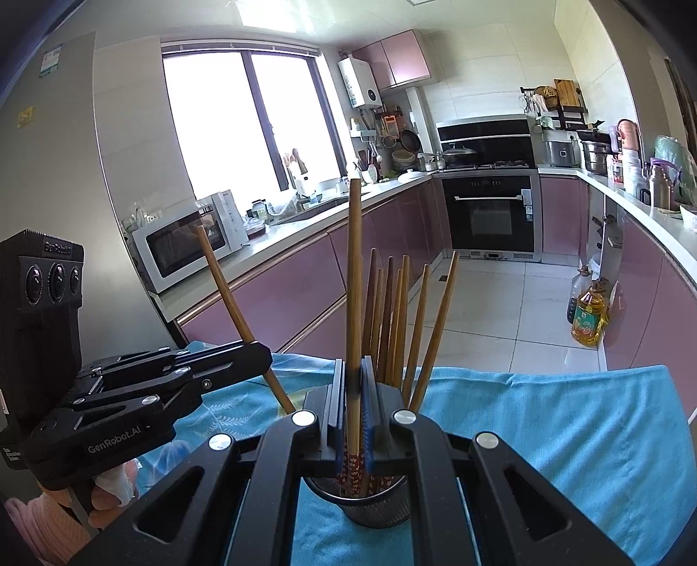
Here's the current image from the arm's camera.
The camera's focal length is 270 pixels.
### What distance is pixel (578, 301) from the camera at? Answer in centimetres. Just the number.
100.6

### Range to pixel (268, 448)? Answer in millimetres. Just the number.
64

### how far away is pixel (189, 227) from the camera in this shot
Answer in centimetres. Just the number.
81.4

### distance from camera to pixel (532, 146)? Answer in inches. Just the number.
64.8

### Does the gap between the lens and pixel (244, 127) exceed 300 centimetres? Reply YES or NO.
NO.

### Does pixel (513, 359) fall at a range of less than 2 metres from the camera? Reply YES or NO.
YES.

